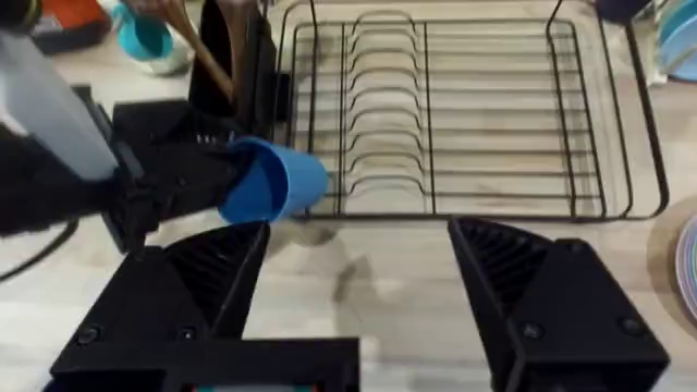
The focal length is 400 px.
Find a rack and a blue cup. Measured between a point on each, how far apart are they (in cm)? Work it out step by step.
Rack: at (461, 118), depth ≈ 49.7 cm
Blue cup: at (144, 37), depth ≈ 46.8 cm
Gap across the image ≈ 39.1 cm
Depth gap = 49.7 − 46.8 = 2.9 cm
Straight-line distance = √(gap across the image² + depth gap²) = √(39.1² + 2.9²) = 39.2 cm
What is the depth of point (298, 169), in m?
0.324
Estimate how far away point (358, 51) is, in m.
0.530
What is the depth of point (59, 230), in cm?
47.9
